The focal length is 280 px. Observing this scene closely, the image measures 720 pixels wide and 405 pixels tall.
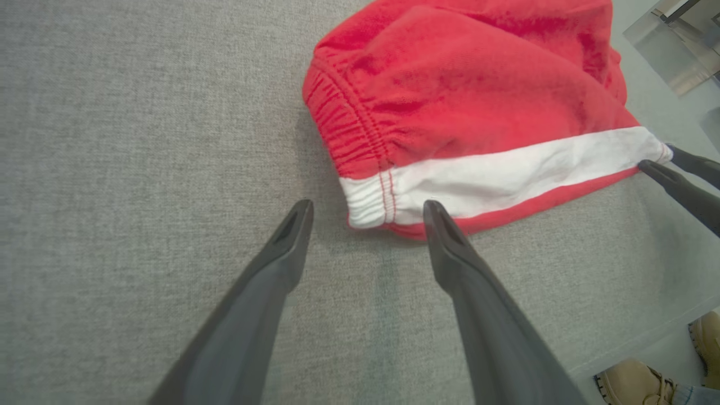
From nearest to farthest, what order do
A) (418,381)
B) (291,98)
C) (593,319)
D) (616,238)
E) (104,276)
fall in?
1. (104,276)
2. (418,381)
3. (291,98)
4. (593,319)
5. (616,238)

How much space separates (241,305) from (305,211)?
0.040 m

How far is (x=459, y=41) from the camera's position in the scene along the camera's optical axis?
0.372 ft

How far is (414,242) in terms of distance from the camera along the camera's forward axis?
13.9 cm

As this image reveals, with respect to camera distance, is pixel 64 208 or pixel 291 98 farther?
pixel 291 98

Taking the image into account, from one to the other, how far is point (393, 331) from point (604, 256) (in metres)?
0.171

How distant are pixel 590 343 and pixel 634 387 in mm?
582

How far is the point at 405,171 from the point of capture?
0.335ft

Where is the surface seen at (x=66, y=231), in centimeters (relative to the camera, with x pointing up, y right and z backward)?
(-1.4, -10.6, -9.4)

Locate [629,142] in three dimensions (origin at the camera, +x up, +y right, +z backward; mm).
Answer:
(40, 212, -207)

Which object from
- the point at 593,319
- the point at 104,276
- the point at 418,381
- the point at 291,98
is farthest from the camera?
the point at 593,319

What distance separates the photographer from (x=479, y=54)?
11.5 cm

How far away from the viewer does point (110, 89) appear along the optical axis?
0.115m

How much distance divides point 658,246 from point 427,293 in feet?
0.767

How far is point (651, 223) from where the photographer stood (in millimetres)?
223

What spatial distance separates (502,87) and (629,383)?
724mm

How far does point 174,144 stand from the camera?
116mm

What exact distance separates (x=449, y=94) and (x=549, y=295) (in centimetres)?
13.7

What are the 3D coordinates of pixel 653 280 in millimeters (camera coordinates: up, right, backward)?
(-69, 232, -204)

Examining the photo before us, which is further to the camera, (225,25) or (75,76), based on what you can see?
(225,25)

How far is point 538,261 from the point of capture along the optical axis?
16.4 cm

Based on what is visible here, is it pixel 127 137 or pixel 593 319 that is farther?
pixel 593 319

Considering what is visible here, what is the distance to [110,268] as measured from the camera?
9.6 cm
